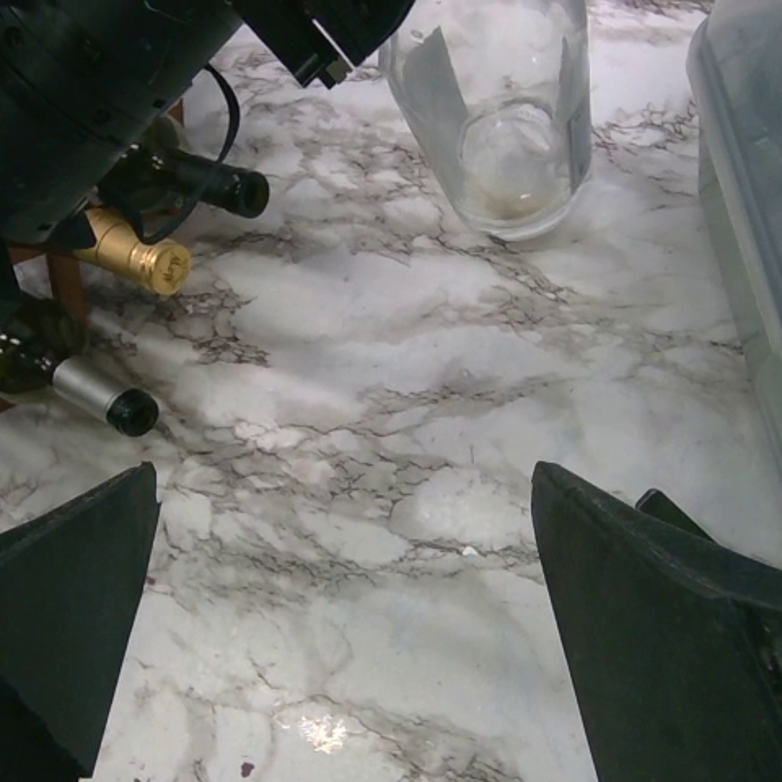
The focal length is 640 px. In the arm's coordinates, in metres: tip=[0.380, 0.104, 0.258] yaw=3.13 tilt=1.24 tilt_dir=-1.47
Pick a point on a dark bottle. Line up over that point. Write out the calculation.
Dark bottle: at (33, 359)
Spot straight below the gripper: (501, 567)
Gap right in the picture ≈ -0.272 m
Gap up in the picture ≈ 0.134 m
Picture right, in the arm's axes = (cos(yaw), sin(yaw)) = (cos(3.13), sin(3.13)) = (-1.000, 0.012)
Picture up, in the arm's axes = (-sin(yaw), cos(yaw)) = (-0.012, -1.000)
Move = gap right × picture right + gap up × picture up = -0.272 × (-1.000, 0.012) + 0.134 × (-0.012, -1.000) = (0.270, -0.137) m
New position = tip + move = (0.380, 0.104) + (0.270, -0.137) = (0.650, -0.033) m
Length of the move = √(0.270² + (-0.137)²) = 0.303 m
Lined up before the move (within 0.02 m)? 0.303 ≥ 0.02, so no
